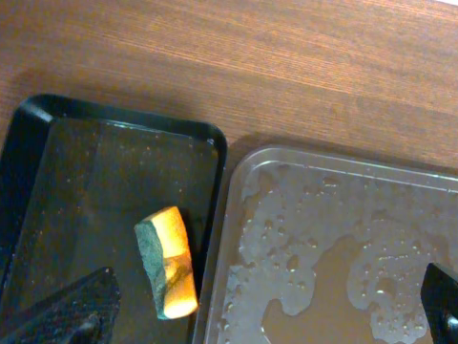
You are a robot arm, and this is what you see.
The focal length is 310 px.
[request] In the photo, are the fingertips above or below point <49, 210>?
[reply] below
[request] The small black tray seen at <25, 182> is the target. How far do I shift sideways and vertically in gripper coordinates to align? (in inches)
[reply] 9.0 to the left, then 2.4 down
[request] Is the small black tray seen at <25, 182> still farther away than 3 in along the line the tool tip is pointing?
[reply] yes
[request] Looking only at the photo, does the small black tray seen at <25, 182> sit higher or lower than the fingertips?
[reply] higher
